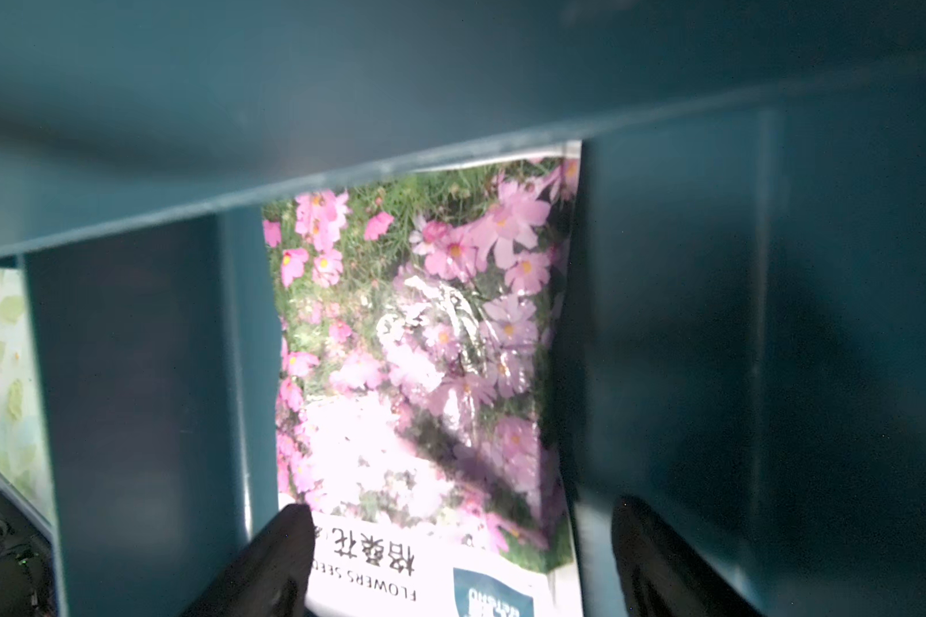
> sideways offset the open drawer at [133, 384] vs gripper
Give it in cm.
For the open drawer at [133, 384]: 10.0 cm left.
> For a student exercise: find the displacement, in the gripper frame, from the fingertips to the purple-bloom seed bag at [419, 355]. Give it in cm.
Go 1.0 cm left, 2.3 cm up and 3.0 cm forward.
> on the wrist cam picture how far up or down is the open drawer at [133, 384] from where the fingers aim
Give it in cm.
You need 1.0 cm up.
